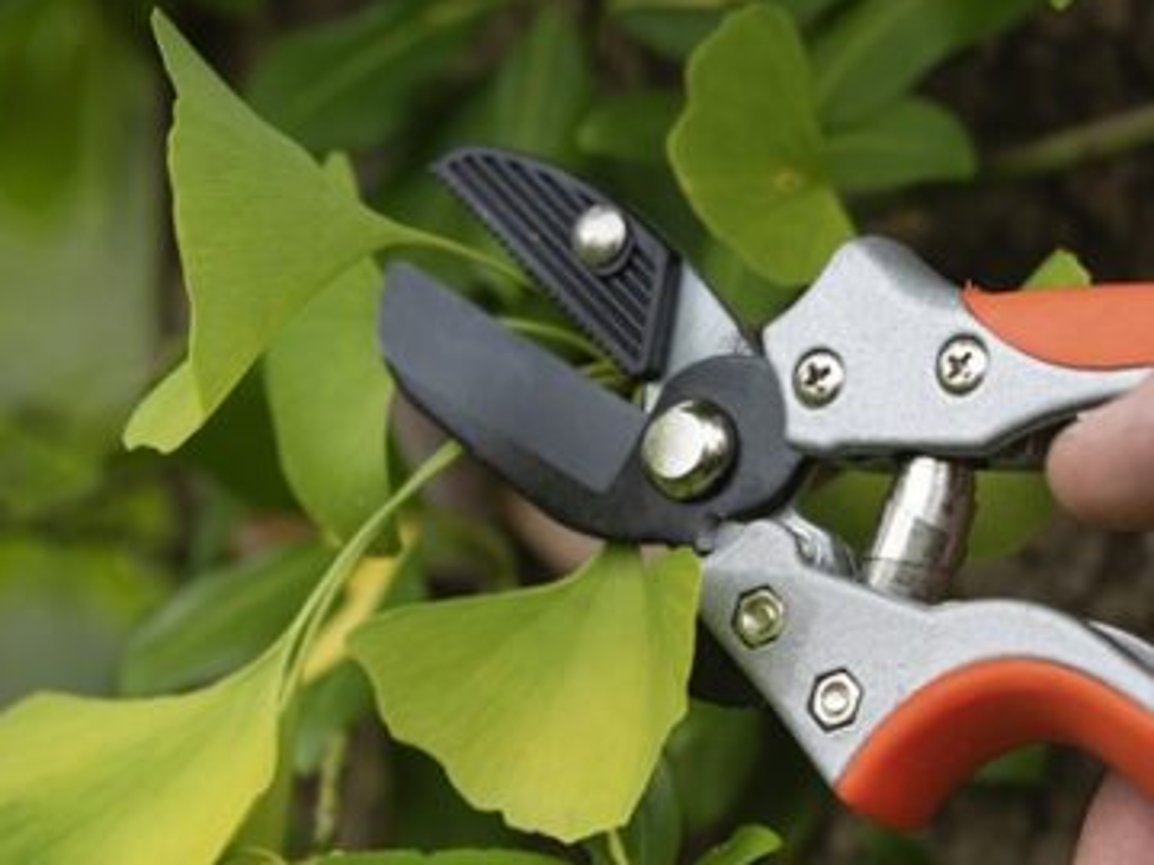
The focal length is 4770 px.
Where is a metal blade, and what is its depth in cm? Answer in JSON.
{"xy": [581, 421], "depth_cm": 71.4}
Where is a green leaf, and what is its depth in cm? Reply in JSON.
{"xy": [245, 229], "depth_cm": 68.5}
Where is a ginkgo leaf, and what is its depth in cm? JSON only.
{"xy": [88, 799], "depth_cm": 68.8}
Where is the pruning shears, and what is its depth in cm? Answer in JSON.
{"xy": [931, 437], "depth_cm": 70.3}
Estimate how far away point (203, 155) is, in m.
0.678
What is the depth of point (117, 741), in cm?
69.5
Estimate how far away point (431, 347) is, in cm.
71.9
